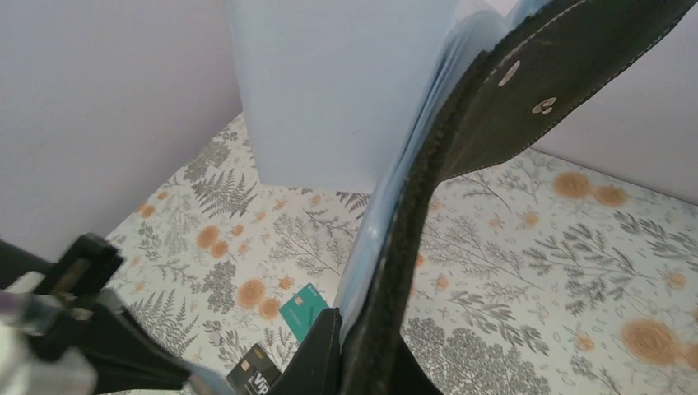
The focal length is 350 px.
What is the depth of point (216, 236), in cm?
56.7
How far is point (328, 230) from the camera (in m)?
0.503
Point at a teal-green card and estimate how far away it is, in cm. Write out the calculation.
Position in the image: (301, 309)
Opposite edges: (289, 326), (320, 295)
Span in pixels = sqrt((320 - 289)**2 + (326 - 295)**2) = 44 px
Physical span ~ 5.4 cm
Depth = focal length * physical span / span in pixels = 350 * 5.4 / 44 = 43.0 cm
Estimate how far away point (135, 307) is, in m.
0.539
